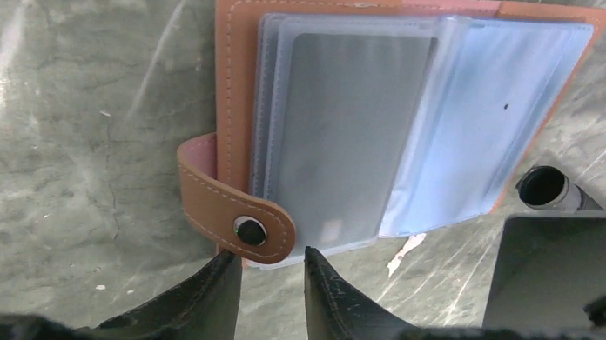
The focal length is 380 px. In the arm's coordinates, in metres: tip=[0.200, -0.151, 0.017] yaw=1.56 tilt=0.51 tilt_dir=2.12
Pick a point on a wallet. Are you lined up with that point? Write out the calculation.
Wallet: pixel (389, 96)
Spot straight below the gripper: (261, 237)
Gap right in the image ~ 0.041 m
Gap up in the image ~ 0.058 m
Image right, in the arm's axes = (cos(yaw), sin(yaw)) = (cos(1.56), sin(1.56)) = (0.011, 1.000)
Image up, in the arm's axes = (-sin(yaw), cos(yaw)) = (-1.000, 0.011)
Move = gap right * image right + gap up * image up = 0.041 * (0.011, 1.000) + 0.058 * (-1.000, 0.011) = (-0.058, 0.042) m
New position = tip + move = (0.200, -0.151) + (-0.058, 0.042) = (0.142, -0.109) m
Distance to move = sqrt((-0.058)**2 + 0.042**2) = 0.072 m
Lined up (within 0.02 m)? 0.072 >= 0.02, so no
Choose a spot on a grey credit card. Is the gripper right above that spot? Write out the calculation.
Grey credit card: pixel (356, 72)
Spot straight below the gripper: (261, 237)
Gap right in the image ~ 0.027 m
Gap up in the image ~ 0.068 m
Image right, in the arm's axes = (cos(yaw), sin(yaw)) = (cos(1.56), sin(1.56)) = (0.011, 1.000)
Image up, in the arm's axes = (-sin(yaw), cos(yaw)) = (-1.000, 0.011)
Move = gap right * image right + gap up * image up = 0.027 * (0.011, 1.000) + 0.068 * (-1.000, 0.011) = (-0.068, 0.028) m
New position = tip + move = (0.200, -0.151) + (-0.068, 0.028) = (0.132, -0.123) m
Distance to move = sqrt((-0.068)**2 + 0.028**2) = 0.074 m
Lined up (within 0.02 m)? 0.074 >= 0.02, so no
